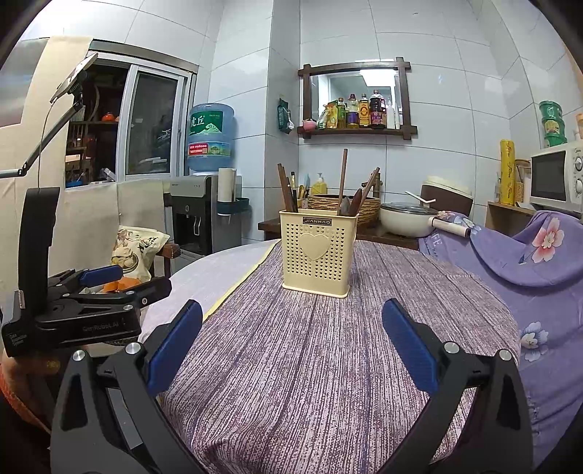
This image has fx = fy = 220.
Compared with the spot at pixel [315, 103], is the holder located at [318, 252] closer to the camera?
Answer: yes
distance camera the spot at pixel [334, 292]
Round it.
Answer: Looking through the camera, the spot at pixel [334, 292] is about 41 centimetres away.
Quick one: depth of the spot at pixel [316, 73]? Round it.
Answer: The spot at pixel [316, 73] is at a depth of 127 centimetres.
Out of the spot at pixel [185, 66] and the spot at pixel [334, 356], which one is the farther away?
Answer: Out of the spot at pixel [185, 66] and the spot at pixel [334, 356], the one further from the camera is the spot at pixel [185, 66].
Give the depth of the spot at pixel [187, 403] relative to the camera. Round it.
Answer: Measured from the camera, the spot at pixel [187, 403] is 16 centimetres away.
Please tell me the depth of the spot at pixel [122, 145] as seen from the camera. Round it.
Answer: Along the camera's viewing axis, the spot at pixel [122, 145] is 86 centimetres out.
How far apart, point to point, are the spot at pixel [122, 145] and the holder located at [318, 252]? Round it.
Answer: The distance of the spot at pixel [122, 145] from the holder located at [318, 252] is about 115 centimetres.
dist the spot at pixel [187, 403] to the spot at pixel [316, 73]? Round it.
Answer: The distance of the spot at pixel [187, 403] from the spot at pixel [316, 73] is about 173 centimetres.
